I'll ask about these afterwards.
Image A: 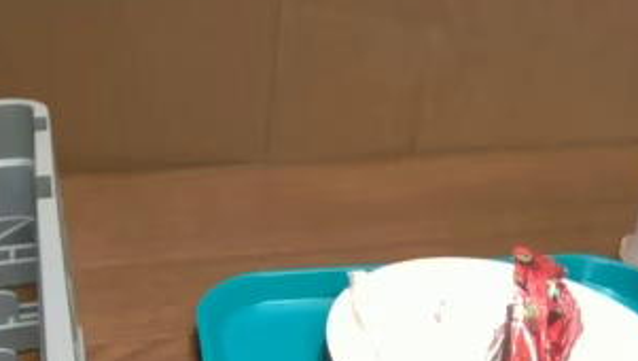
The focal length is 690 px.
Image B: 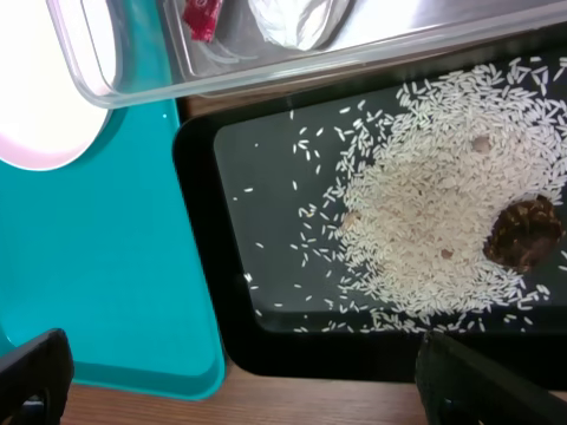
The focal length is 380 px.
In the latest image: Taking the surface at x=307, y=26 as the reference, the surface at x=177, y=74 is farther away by 5.5 cm.
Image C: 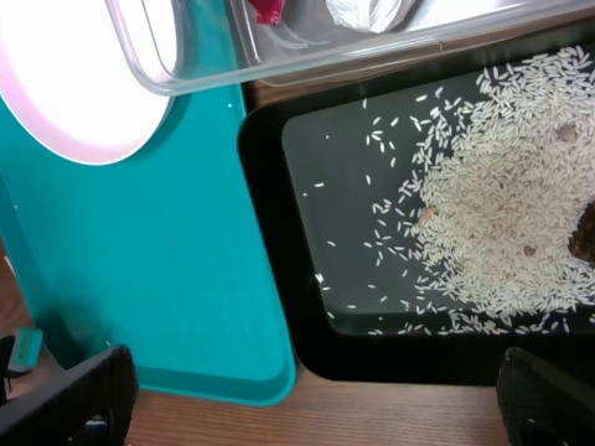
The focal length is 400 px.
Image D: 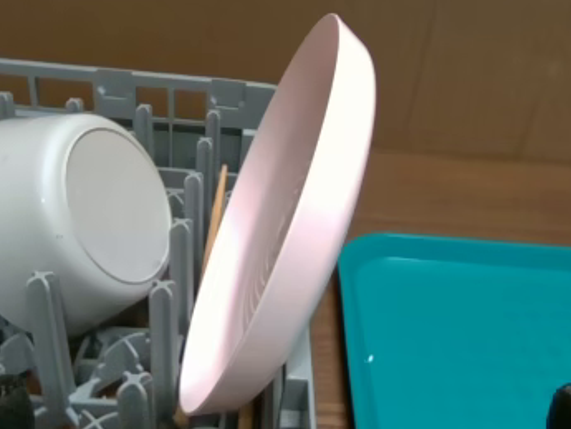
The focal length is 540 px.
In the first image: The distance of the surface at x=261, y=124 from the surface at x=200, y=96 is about 6.2 cm.
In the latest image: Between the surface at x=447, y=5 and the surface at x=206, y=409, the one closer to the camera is the surface at x=206, y=409.
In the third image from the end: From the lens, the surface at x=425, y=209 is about 24.7 cm away.
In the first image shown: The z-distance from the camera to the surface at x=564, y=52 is 68.8 cm.
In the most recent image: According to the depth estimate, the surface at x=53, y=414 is 26.2 cm from the camera.
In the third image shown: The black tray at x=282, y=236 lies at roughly 27.9 cm from the camera.
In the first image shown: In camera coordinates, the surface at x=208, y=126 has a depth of 60.9 cm.
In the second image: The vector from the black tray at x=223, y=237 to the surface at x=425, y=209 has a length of 14.0 cm.
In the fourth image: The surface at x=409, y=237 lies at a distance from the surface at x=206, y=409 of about 27.1 cm.
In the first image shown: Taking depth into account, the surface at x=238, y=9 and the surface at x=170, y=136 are 12.2 cm apart.
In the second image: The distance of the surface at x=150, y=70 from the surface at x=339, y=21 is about 12.6 cm.
